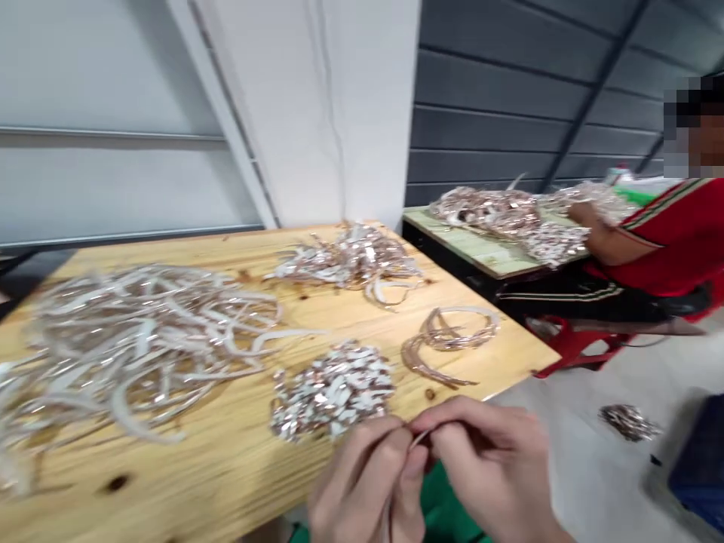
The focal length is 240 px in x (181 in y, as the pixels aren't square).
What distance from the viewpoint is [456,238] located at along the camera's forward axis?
724 millimetres

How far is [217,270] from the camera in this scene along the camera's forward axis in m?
0.623

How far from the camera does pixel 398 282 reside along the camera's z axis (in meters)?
0.540

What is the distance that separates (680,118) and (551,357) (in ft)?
2.518

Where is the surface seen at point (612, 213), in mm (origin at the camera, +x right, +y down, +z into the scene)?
(1070, -334, 836)

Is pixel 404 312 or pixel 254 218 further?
pixel 254 218

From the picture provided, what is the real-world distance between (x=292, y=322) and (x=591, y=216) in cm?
97.4

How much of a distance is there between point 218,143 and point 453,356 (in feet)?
2.610

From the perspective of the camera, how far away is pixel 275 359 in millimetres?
377

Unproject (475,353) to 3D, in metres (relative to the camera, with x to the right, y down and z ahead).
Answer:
(0.183, 0.176, 0.355)

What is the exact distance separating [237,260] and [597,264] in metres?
0.993

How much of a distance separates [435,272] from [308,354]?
0.363m

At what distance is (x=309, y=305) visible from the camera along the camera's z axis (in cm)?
49.3

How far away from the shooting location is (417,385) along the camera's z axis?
1.061 feet

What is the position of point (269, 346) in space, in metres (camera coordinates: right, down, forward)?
(-0.134, 0.152, 0.396)

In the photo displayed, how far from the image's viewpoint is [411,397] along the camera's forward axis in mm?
312

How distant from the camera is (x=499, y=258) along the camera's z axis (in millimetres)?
603

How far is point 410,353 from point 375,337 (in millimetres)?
73

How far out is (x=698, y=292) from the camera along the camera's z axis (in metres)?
0.536
